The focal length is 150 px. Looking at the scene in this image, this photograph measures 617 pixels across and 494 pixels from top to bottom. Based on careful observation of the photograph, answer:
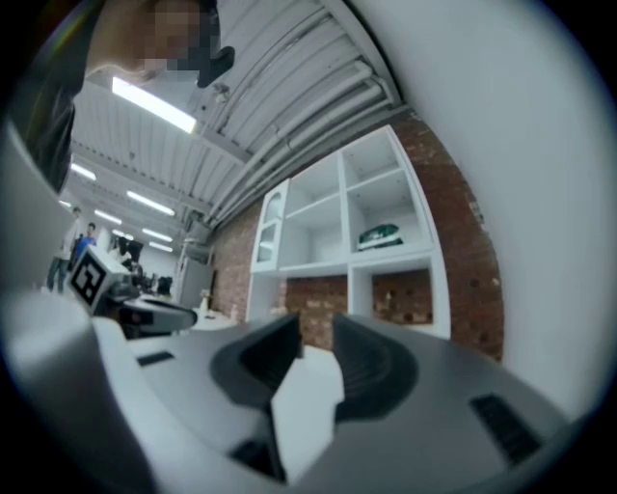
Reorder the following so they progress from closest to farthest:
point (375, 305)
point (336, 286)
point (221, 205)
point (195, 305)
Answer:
point (375, 305) → point (336, 286) → point (195, 305) → point (221, 205)

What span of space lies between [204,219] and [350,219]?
141.03 inches

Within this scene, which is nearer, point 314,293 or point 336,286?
point 336,286

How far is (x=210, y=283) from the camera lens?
236.4cm

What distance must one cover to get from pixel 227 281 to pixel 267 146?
1.919m

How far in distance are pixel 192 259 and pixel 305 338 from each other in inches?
145.98

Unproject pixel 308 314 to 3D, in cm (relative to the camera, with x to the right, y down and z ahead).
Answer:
(-1.7, 46.6, 91.0)

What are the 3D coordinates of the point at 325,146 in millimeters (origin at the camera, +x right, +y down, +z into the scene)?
(147, -1042, 1375)

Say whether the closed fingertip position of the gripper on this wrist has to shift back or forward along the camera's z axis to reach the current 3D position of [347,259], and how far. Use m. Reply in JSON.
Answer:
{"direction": "forward", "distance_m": 0.409}

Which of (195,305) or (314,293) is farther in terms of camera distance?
(195,305)

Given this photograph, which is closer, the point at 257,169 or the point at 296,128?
the point at 296,128

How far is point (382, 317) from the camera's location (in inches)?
24.83

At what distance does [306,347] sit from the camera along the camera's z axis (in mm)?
740

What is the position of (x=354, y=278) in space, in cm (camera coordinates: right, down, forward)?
(15.1, 12.1, 49.5)

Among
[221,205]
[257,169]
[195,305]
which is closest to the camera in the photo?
[257,169]

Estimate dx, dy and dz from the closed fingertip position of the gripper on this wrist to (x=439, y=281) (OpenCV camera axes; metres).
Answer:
(0.352, 0.048, 0.206)

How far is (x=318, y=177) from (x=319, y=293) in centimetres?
77.7

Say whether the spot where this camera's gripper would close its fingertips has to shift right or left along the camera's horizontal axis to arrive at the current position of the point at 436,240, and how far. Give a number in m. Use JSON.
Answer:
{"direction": "right", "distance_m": 0.363}

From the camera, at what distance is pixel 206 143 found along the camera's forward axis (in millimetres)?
1360

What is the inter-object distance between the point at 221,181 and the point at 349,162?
100.80 inches

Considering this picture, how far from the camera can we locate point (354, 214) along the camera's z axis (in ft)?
2.066

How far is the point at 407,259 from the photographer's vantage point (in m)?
0.386

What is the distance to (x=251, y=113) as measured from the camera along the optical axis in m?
1.280

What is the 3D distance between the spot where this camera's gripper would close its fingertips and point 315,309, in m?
0.864

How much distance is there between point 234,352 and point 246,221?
7.945 ft

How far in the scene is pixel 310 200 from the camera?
112.6cm

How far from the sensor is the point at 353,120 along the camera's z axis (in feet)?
3.407
